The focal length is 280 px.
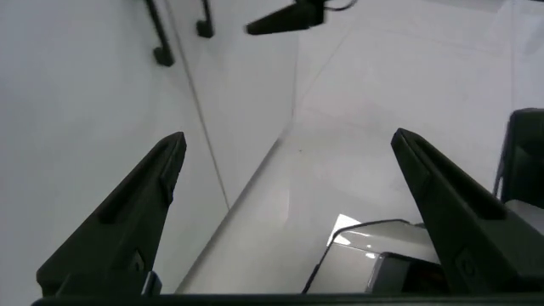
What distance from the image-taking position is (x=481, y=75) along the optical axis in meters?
1.24

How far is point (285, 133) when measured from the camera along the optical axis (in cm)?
105.9

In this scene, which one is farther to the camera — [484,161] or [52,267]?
[484,161]

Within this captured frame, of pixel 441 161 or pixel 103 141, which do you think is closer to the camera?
pixel 441 161

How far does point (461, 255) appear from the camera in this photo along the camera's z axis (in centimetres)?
8.5

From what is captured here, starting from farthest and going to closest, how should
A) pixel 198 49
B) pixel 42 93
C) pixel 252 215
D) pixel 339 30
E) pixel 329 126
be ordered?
pixel 339 30 → pixel 329 126 → pixel 252 215 → pixel 198 49 → pixel 42 93

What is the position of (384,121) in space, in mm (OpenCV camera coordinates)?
(448, -130, 1076)

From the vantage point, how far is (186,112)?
0.45m

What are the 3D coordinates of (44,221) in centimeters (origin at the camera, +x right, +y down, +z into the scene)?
(-24.2, 7.2, 29.8)

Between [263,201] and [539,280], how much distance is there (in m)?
0.83

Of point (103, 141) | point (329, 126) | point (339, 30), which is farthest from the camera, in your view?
point (339, 30)

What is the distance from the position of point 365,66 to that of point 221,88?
98.6cm

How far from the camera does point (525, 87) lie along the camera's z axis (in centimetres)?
119.1

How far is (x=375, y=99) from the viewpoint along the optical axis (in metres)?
1.16

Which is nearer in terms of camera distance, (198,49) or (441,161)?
(441,161)

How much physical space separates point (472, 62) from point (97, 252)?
1.66 metres

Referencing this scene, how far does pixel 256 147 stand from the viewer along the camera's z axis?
0.76 m

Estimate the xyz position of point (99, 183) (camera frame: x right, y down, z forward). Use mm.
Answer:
(-210, 35, 343)

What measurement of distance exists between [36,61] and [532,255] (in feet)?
1.12

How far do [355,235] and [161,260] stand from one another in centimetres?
39.4

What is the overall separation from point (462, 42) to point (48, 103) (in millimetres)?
1751

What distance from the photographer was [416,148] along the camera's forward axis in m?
0.12

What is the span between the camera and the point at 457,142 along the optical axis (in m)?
1.00
